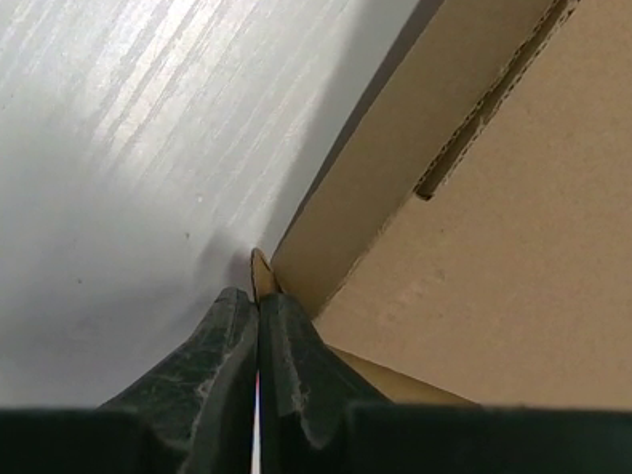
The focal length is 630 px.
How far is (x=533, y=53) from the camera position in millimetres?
125

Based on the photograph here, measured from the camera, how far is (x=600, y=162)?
151 millimetres

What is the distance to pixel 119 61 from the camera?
13.8cm

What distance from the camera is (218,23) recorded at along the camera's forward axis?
146 mm

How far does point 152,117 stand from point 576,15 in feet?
0.308

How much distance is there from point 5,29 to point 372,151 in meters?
0.085

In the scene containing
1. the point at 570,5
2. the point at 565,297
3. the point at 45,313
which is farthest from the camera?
the point at 565,297

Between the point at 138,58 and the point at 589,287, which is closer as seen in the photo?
the point at 138,58

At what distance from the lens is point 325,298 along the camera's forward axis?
0.145 metres

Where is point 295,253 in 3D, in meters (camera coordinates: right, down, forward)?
(-0.005, 0.004, 0.158)

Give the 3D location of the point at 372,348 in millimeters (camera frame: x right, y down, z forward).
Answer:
(13, 27, 155)

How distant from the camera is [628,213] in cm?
16.0

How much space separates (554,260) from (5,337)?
134 mm

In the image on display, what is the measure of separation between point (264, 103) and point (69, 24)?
0.161 ft

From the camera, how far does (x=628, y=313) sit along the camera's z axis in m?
0.177

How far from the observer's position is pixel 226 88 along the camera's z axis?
0.151m

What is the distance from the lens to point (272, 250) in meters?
0.167

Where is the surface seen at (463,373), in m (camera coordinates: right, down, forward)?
(0.038, 0.036, 0.169)

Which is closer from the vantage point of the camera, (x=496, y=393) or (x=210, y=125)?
(x=210, y=125)

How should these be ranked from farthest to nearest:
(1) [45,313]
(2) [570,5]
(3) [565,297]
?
(3) [565,297]
(1) [45,313]
(2) [570,5]

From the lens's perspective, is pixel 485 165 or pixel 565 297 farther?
pixel 565 297
